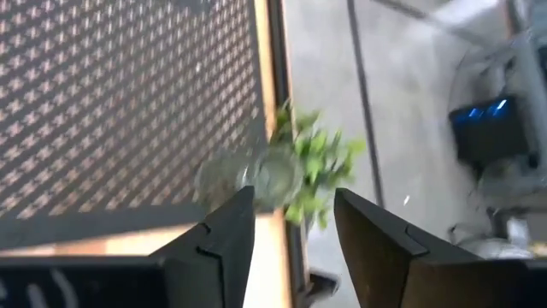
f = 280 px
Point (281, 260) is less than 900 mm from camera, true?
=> Yes
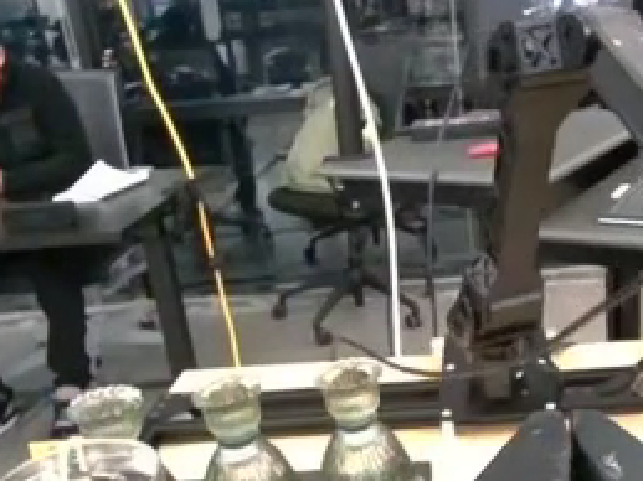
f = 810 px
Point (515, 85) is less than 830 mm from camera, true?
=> Yes
